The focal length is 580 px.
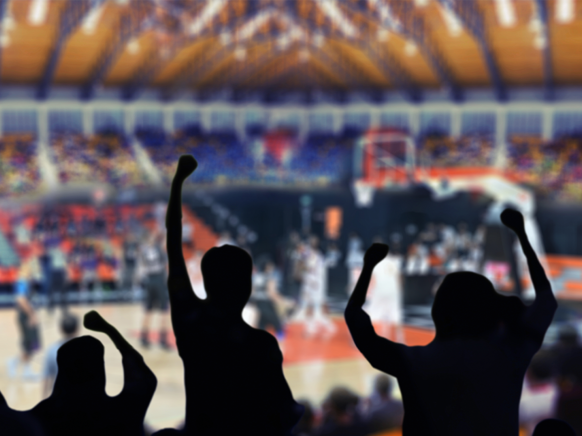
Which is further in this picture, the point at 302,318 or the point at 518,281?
the point at 302,318

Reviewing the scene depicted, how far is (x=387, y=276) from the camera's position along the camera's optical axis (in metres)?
8.74

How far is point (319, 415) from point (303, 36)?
1979cm

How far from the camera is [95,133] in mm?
26172

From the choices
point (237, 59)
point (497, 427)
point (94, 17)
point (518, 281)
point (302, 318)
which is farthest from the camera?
point (237, 59)

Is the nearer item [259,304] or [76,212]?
[259,304]

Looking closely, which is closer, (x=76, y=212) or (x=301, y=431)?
(x=301, y=431)

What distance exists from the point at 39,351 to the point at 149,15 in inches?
555

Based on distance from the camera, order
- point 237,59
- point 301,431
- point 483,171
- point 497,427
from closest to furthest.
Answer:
point 497,427 < point 301,431 < point 483,171 < point 237,59

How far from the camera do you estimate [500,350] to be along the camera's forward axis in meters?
1.58

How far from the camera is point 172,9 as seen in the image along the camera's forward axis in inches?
723

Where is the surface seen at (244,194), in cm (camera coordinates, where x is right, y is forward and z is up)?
(-166, 2095, 83)

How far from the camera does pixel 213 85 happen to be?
27.3 m

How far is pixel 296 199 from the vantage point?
68.2 ft

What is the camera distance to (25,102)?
82.3ft

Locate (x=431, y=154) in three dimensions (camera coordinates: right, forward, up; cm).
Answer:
(603, 2502, 273)

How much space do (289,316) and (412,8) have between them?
12925mm

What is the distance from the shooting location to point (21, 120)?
2531cm

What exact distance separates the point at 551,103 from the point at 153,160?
657 inches

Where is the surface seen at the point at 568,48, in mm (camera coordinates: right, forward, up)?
(9765, 20578, 5971)

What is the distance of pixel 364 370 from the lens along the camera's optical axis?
8.34 meters

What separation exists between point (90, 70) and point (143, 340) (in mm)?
17994

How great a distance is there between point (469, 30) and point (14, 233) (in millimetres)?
15252
